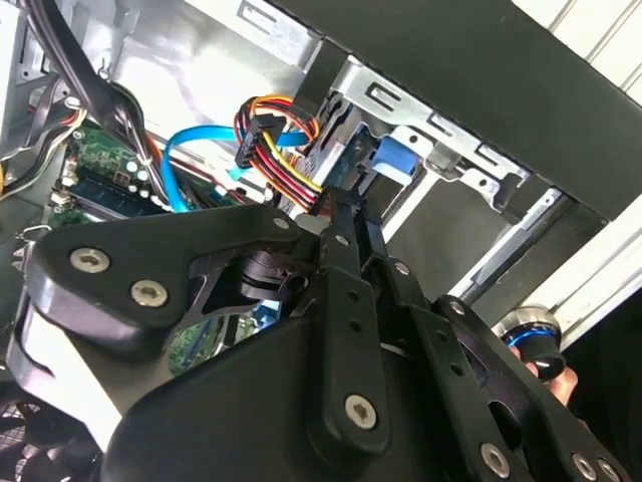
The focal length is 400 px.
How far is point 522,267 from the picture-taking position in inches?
6.56

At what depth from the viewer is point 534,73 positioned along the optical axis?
0.125 m

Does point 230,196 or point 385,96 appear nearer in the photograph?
point 385,96

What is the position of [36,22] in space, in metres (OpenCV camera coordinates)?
(-0.111, -0.085, 0.154)

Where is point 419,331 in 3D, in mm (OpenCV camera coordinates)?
(23, 21, 92)

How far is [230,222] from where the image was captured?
0.100 metres

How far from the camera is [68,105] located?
24.9 centimetres

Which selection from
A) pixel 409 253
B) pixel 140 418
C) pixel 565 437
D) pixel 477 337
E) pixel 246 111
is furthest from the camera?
pixel 409 253

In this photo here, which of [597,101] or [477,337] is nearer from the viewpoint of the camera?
[477,337]

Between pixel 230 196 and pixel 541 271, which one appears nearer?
pixel 541 271

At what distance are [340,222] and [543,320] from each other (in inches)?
14.26

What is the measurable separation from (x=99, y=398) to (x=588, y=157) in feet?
0.530

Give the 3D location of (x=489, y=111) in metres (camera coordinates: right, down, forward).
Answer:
(0.056, -0.042, 0.131)

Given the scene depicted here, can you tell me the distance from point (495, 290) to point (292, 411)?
135mm

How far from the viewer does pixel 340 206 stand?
144 mm

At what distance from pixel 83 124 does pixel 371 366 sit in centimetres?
30.5

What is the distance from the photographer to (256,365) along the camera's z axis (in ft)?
0.232

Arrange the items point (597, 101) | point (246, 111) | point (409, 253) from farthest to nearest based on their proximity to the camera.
point (409, 253) → point (246, 111) → point (597, 101)

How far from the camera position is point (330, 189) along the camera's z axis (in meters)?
0.151

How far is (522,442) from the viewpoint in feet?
0.294

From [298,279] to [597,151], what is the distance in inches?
4.55

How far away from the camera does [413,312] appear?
0.324 feet

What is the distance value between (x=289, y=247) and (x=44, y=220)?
31.2 centimetres
